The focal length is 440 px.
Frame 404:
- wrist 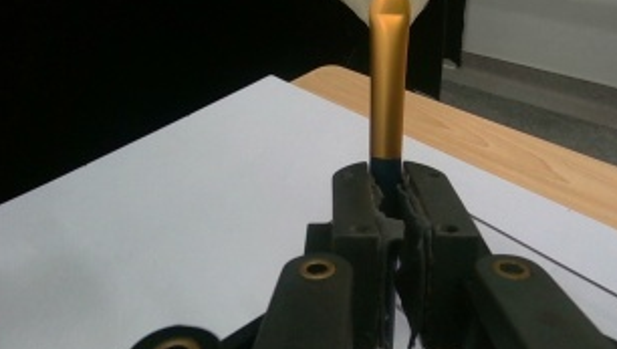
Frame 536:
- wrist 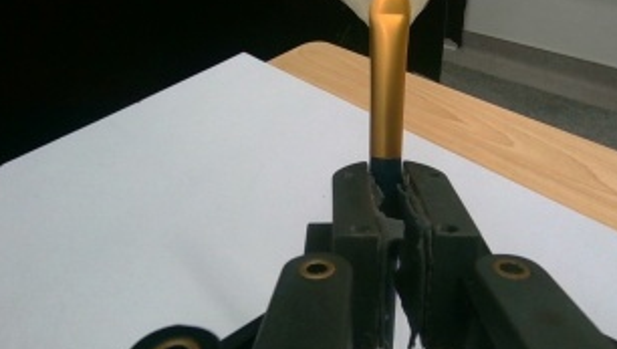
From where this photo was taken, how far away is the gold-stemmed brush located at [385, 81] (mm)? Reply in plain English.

Looks like 87 mm.

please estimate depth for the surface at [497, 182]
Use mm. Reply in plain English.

The camera is 279 mm from the surface at [497, 182].

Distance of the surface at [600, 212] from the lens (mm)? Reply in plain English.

Looks like 271 mm.

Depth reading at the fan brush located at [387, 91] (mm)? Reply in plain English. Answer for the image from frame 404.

Its depth is about 89 mm.

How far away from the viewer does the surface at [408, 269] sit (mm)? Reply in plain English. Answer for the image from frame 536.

Maybe 84 mm.

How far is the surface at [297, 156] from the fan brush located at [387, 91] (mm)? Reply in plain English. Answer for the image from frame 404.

I get 343 mm.

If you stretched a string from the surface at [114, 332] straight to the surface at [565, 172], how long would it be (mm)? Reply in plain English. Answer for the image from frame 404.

Looks like 389 mm.

